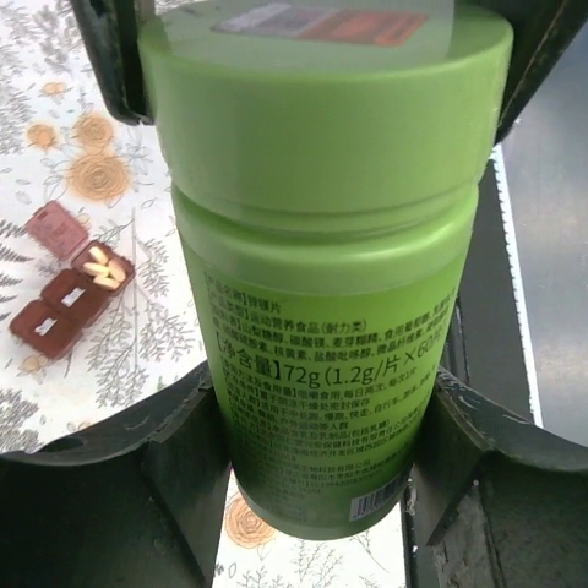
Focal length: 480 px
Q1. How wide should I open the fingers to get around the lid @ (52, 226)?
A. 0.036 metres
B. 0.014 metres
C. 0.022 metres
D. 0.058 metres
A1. A

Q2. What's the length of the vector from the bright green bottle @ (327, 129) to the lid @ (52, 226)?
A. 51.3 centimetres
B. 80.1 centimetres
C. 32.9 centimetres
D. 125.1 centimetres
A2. C

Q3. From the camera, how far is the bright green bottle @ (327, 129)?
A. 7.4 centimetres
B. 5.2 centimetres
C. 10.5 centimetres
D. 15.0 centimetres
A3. B

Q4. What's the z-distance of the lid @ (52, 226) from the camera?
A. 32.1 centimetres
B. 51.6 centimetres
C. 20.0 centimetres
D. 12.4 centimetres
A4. A

